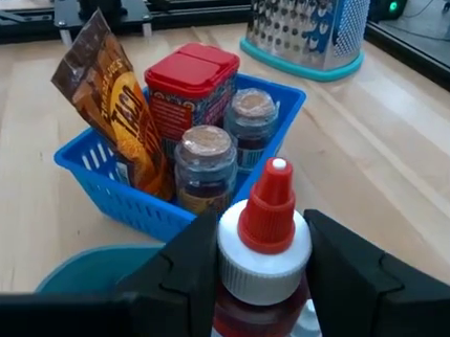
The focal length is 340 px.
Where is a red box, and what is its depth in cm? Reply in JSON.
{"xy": [189, 80], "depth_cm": 21.8}
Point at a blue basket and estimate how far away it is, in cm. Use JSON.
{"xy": [154, 216], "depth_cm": 19.3}
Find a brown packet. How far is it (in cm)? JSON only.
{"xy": [93, 79], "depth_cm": 17.3}
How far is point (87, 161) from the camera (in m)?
0.218
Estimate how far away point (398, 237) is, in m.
0.240
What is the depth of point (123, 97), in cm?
19.8
